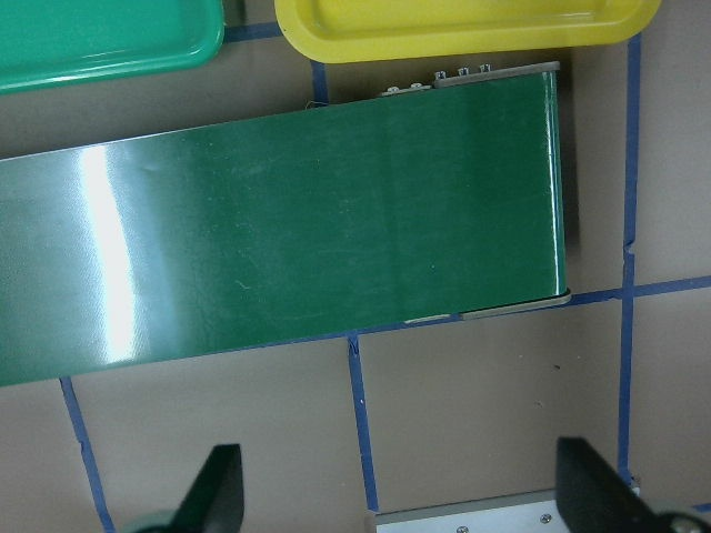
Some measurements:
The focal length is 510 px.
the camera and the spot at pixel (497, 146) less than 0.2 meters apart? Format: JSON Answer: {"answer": false}
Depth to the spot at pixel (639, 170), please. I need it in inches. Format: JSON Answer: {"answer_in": 16.0}
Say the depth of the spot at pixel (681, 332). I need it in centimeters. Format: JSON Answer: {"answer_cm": 44.8}
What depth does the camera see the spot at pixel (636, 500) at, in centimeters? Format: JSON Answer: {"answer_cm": 11.2}
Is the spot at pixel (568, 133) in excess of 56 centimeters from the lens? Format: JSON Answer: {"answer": false}
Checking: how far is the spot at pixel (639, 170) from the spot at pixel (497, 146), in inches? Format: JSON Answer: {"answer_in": 6.1}
